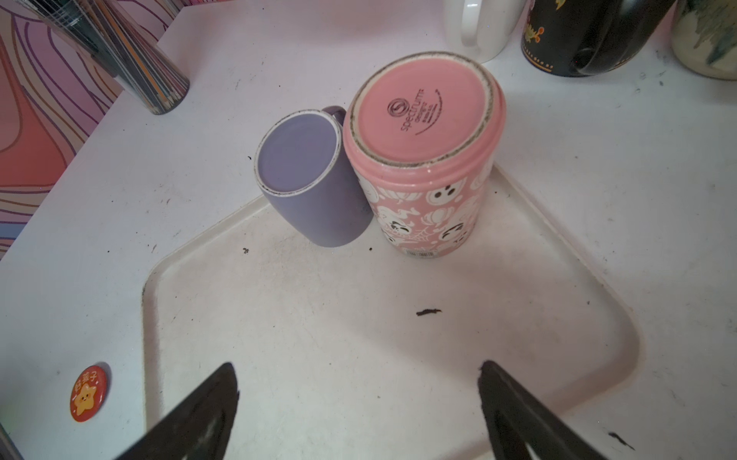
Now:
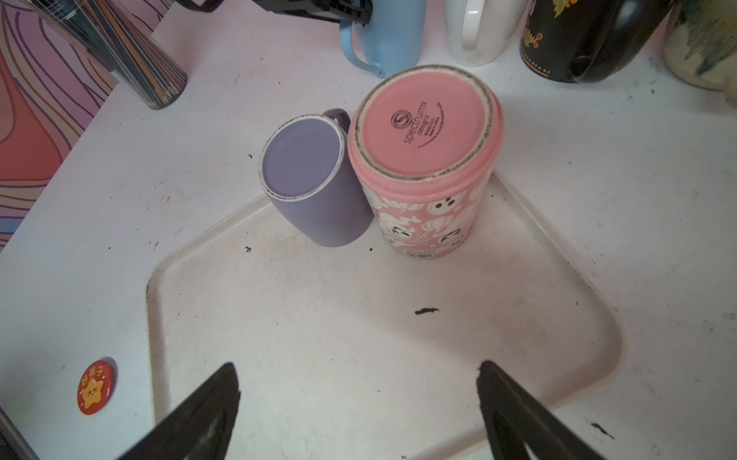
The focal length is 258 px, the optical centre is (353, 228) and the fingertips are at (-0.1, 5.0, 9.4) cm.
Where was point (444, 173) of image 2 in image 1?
[442, 158]
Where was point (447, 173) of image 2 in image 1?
[446, 158]
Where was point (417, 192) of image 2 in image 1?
[414, 180]
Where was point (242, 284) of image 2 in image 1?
[239, 286]
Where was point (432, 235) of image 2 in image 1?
[432, 229]
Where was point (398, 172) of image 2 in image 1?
[394, 159]
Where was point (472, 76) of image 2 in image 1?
[471, 60]
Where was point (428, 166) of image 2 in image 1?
[426, 153]
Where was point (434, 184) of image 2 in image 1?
[433, 171]
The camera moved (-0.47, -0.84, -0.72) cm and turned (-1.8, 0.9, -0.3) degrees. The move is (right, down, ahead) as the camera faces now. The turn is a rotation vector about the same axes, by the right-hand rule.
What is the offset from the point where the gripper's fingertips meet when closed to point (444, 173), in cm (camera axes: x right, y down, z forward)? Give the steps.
In image 1: (442, 158)
Lens distortion: small
Without the rotation = (442, 158) rotated by (1.8, -0.9, 0.3) degrees = (439, 150)
Disparity in y = 150 − 173 = -23 px
Pixels from centre = 150 − 228 = -78 px
Depth = (focal length × move down − pixels from centre × move ahead) ÷ disparity = (258 × (-0.84) − (-78) × (-0.72)) ÷ (-23) = (-216.72 − 56.16) ÷ (-23) = -272.88 ÷ (-23) = 11.9 cm
Right of the camera = (x − centre x) × depth ÷ focal length = (444 − 353) × 11.9 ÷ 258 = 4.2 cm
Down from the camera = (y − centre y) × depth ÷ focal length = (173 − 228) × 11.9 ÷ 258 = -2.5 cm
Offset = (right, down, depth) − fingertips = (4.2, -2.5, 11.9) − (-0.1, 5.0, 9.4) = (4.3, -7.5, 2.5) cm
Would closing now pinch that exact spot? no
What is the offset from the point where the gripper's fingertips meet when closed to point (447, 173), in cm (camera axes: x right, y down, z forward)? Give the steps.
In image 1: (446, 158)
Lens distortion: small
Without the rotation = (446, 158) rotated by (1.8, -0.9, 0.3) degrees = (443, 150)
Disparity in y = 150 − 173 = -23 px
Pixels from centre = 150 − 228 = -78 px
Depth = (focal length × move down − pixels from centre × move ahead) ÷ disparity = (258 × (-0.84) − (-78) × (-0.72)) ÷ (-23) = (-216.72 − 56.16) ÷ (-23) = -272.88 ÷ (-23) = 11.9 cm
Right of the camera = (x − centre x) × depth ÷ focal length = (447 − 353) × 11.9 ÷ 258 = 4.3 cm
Down from the camera = (y − centre y) × depth ÷ focal length = (173 − 228) × 11.9 ÷ 258 = -2.5 cm
Offset = (right, down, depth) − fingertips = (4.3, -2.5, 11.9) − (-0.1, 5.0, 9.4) = (4.4, -7.5, 2.5) cm
Would closing now pinch that exact spot? no
